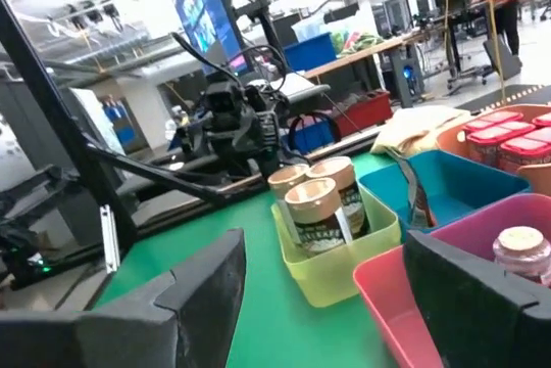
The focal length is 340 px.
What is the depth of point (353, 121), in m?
3.00
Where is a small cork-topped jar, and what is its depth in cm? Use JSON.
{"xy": [313, 199], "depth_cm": 33.8}
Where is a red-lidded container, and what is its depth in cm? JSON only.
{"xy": [549, 144], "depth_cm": 33.6}
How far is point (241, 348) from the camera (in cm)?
34.1
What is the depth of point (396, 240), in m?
0.34
